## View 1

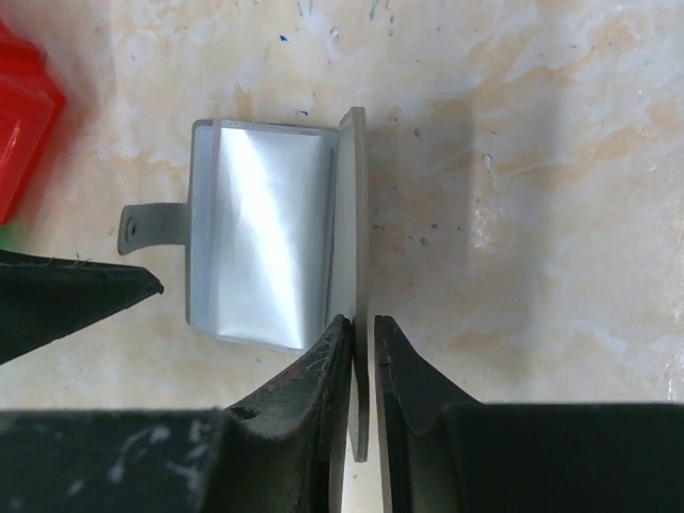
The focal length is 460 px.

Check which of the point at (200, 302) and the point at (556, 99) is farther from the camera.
When the point at (200, 302) and the point at (556, 99) are compared by camera distance, the farther is the point at (200, 302).

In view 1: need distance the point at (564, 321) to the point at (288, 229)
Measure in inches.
The point at (564, 321) and the point at (288, 229) sit about 4.4 in from each other.

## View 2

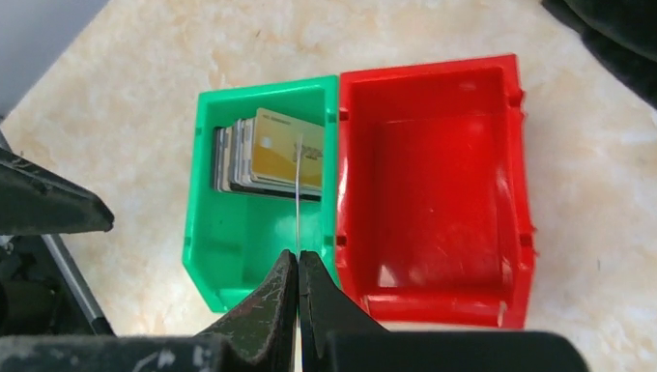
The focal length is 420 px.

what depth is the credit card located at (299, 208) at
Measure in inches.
From where the picture was taken, the credit card located at (299, 208) is about 14.7 in away.

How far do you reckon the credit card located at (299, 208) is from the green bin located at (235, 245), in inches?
The green bin located at (235, 245) lies at a distance from the credit card located at (299, 208) of about 2.6 in.

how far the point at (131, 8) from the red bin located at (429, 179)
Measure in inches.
As the crow flies, the point at (131, 8) to the red bin located at (429, 179) is 16.3 in.

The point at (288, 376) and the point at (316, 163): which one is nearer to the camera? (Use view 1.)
Looking at the point at (288, 376) and the point at (316, 163), what sits nearer the lens is the point at (288, 376).

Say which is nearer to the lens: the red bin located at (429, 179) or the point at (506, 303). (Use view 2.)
Weighing the red bin located at (429, 179) against the point at (506, 303) for camera distance, the nearer is the point at (506, 303).

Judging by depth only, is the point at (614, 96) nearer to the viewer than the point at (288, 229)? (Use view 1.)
yes

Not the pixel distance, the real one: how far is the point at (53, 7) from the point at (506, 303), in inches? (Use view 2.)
The vector from the point at (53, 7) to the point at (506, 303) has a length of 23.6 in.

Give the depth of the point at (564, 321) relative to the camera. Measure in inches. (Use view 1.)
From the lens, the point at (564, 321) is about 6.4 in away.

